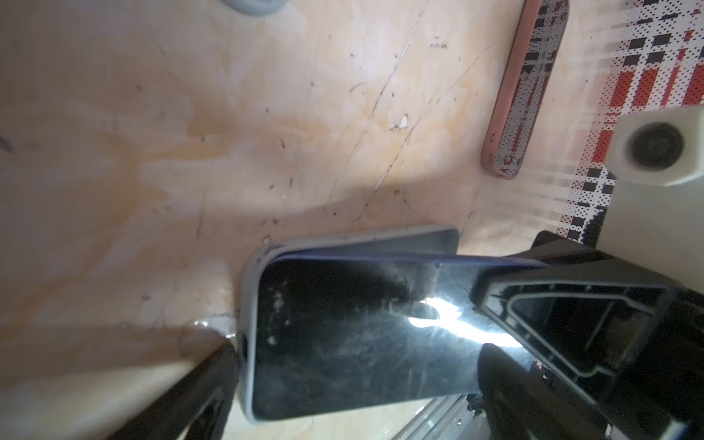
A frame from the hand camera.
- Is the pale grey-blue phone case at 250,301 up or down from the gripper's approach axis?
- It's up.
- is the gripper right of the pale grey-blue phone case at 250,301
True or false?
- true
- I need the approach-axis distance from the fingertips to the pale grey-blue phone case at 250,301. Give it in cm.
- 0.7 cm in the pointing direction.
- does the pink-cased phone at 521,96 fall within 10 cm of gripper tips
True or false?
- false
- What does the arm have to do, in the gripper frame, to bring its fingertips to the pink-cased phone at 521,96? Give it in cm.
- Go 13.5 cm right, 8.0 cm up and 15.6 cm forward.
